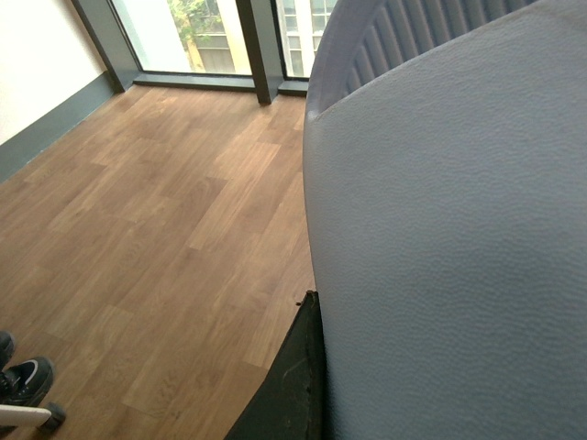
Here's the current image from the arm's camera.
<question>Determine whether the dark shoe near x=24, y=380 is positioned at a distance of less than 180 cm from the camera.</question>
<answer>yes</answer>
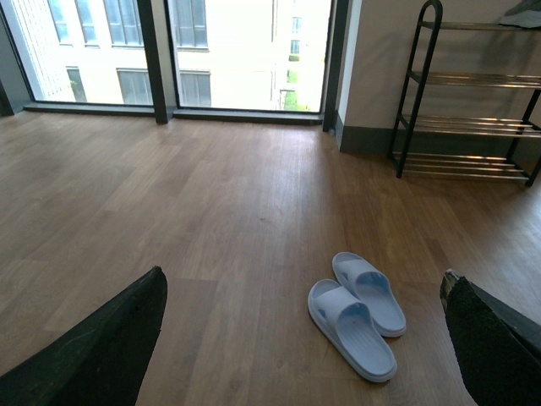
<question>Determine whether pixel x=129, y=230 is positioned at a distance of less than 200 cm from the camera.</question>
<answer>yes</answer>
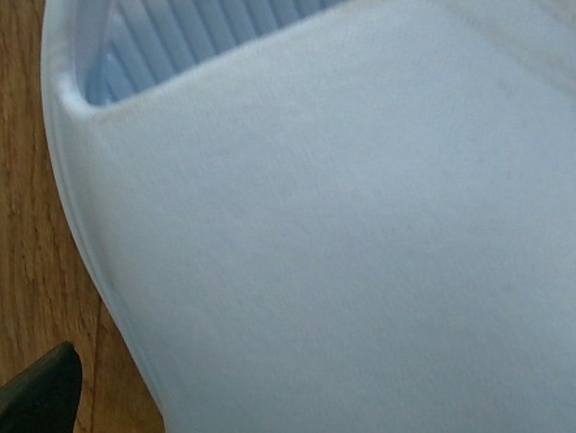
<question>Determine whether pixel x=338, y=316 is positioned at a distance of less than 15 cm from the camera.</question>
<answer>yes</answer>
